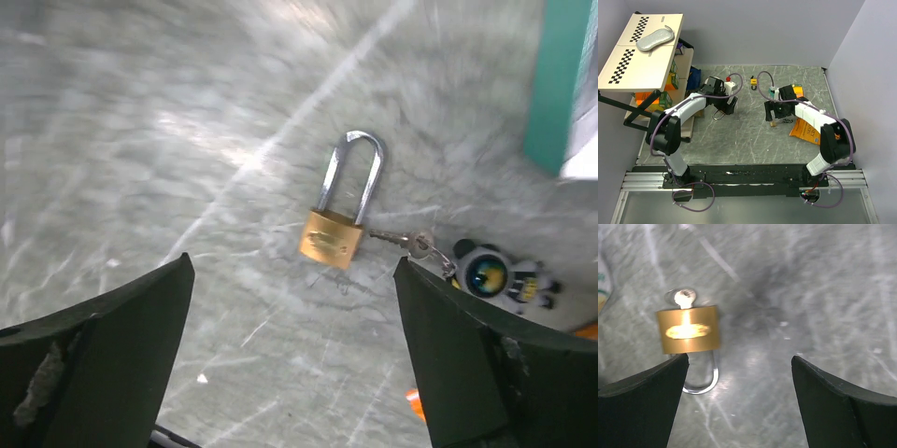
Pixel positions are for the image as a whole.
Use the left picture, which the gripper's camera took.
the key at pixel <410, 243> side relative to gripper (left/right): Right
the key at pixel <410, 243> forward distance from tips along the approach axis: 0.038 m
